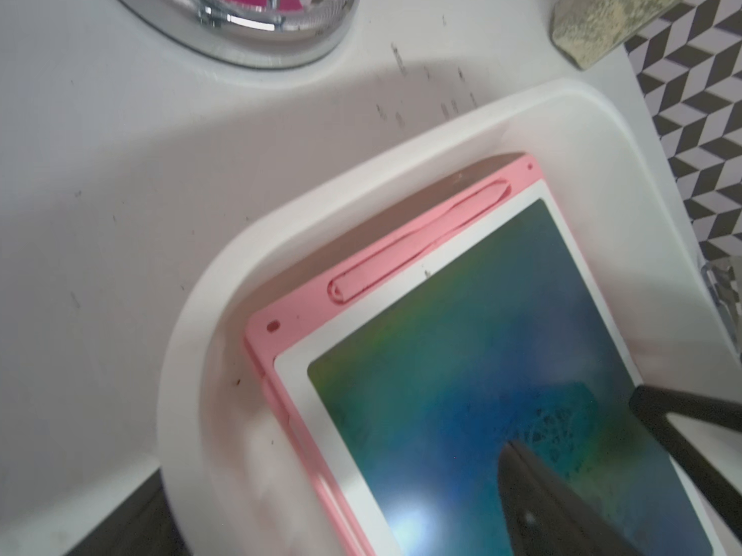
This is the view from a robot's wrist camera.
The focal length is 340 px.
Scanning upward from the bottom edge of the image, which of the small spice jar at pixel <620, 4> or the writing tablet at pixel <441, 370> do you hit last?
The small spice jar.
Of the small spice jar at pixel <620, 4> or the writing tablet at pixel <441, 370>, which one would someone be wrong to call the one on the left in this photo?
The small spice jar.
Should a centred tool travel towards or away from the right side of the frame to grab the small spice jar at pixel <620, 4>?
Towards.
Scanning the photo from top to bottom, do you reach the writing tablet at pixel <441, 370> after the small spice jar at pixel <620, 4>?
Yes.
